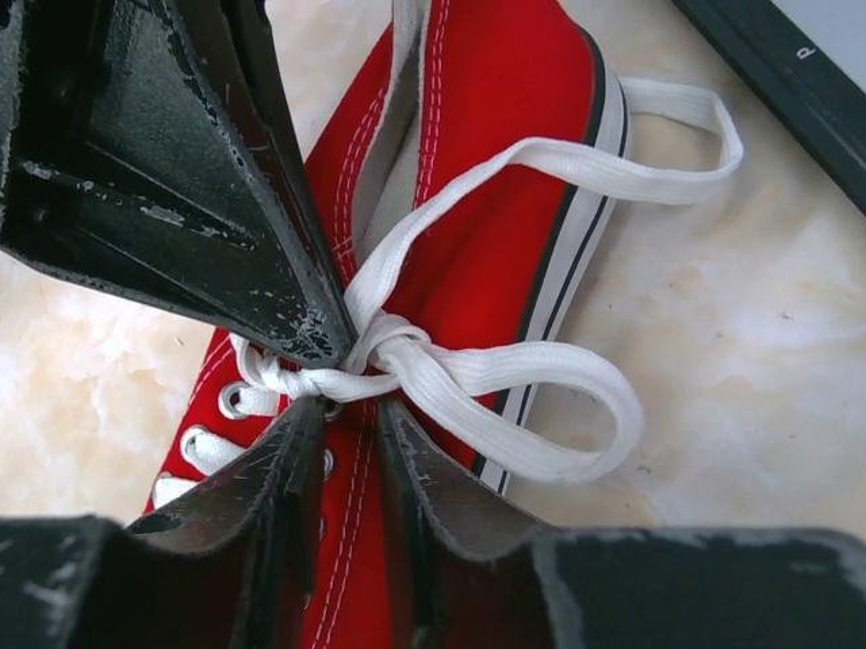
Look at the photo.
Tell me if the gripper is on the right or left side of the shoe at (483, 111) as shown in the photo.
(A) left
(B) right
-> (A) left
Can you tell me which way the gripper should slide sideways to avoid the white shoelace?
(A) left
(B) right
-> (A) left
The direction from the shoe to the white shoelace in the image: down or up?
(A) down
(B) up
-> (A) down
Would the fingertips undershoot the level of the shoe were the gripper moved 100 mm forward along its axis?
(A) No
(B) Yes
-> (A) No
